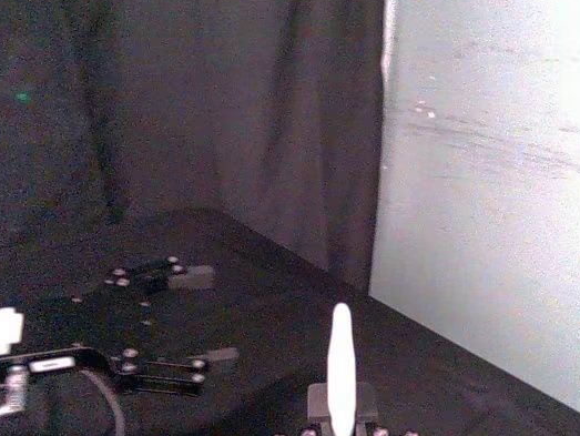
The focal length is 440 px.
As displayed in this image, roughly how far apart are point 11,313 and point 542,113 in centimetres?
66.9

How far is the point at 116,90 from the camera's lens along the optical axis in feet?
2.21

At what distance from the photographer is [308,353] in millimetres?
446

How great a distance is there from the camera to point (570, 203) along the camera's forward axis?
611 mm

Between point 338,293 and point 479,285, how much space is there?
347 mm

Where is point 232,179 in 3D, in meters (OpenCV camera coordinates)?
(-0.106, -0.072, 0.822)

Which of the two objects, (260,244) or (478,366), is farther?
(260,244)

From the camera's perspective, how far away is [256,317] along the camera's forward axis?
50.0 cm

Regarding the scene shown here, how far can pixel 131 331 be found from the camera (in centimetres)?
29.0

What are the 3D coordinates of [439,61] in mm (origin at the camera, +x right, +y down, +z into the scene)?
(249, -259, 720)

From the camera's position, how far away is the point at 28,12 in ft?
1.90

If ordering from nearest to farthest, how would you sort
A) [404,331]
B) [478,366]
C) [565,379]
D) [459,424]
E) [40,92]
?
[459,424], [478,366], [404,331], [40,92], [565,379]

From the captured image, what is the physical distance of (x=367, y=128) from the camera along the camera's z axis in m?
0.80

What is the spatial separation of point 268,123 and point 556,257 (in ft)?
1.71

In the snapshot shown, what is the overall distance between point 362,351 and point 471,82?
0.48 meters

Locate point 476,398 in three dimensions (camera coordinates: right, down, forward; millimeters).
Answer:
(171, 166, 385)

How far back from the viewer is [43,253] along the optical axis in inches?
25.40

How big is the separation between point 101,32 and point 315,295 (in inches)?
18.65

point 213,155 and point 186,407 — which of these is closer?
point 186,407

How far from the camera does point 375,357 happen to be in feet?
1.44

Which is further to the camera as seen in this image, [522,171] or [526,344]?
[526,344]

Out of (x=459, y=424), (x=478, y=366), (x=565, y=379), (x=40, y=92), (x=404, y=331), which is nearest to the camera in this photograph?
(x=459, y=424)

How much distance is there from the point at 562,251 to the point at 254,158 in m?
0.53
